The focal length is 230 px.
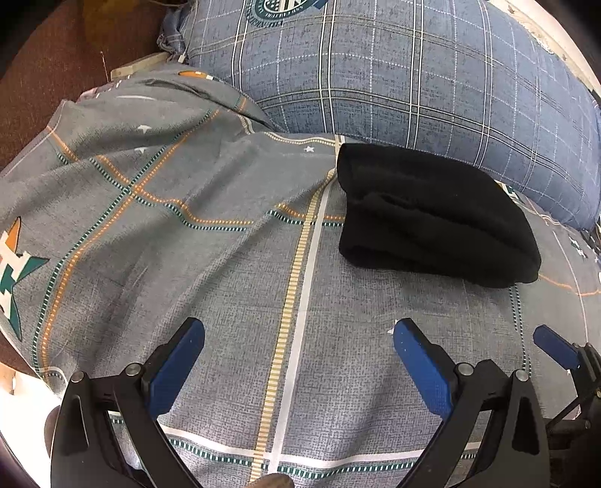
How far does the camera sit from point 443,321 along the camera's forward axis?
155 mm

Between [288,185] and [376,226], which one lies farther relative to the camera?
[288,185]

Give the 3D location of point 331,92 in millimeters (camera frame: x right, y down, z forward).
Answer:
(54, -271, 320)

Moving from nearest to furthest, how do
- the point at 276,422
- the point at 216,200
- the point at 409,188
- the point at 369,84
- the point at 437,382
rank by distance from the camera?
the point at 437,382 → the point at 276,422 → the point at 409,188 → the point at 216,200 → the point at 369,84

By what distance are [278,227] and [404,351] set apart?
15.3 centimetres

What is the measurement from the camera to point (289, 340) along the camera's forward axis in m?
0.152

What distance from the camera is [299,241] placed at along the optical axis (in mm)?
204

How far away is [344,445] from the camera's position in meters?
0.109

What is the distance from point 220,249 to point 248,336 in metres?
0.086

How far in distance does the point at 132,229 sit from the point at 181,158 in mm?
112

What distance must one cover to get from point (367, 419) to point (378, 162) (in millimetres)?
202

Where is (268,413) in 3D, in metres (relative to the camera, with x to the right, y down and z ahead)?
(-0.020, 0.105, 0.123)

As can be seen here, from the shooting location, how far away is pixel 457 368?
63mm

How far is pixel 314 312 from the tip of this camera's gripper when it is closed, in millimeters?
37

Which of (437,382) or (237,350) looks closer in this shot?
(437,382)

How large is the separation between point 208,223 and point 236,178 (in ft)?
0.261

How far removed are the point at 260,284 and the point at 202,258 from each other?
0.062 meters

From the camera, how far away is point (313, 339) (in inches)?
5.98

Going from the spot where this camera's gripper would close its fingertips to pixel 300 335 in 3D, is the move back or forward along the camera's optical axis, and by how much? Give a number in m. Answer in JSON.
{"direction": "forward", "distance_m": 0.023}

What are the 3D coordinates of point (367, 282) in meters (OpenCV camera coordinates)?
(0.054, 0.024, 0.179)

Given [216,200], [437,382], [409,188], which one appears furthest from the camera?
[216,200]

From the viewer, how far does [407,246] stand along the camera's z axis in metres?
0.150

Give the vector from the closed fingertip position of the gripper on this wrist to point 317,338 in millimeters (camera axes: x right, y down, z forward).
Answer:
(13, 25, 22)

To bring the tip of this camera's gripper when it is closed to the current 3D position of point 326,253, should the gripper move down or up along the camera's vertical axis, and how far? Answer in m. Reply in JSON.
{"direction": "up", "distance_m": 0.033}

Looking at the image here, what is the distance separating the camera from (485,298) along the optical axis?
163 millimetres

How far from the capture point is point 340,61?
28.6 centimetres

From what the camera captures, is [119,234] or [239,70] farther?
[239,70]
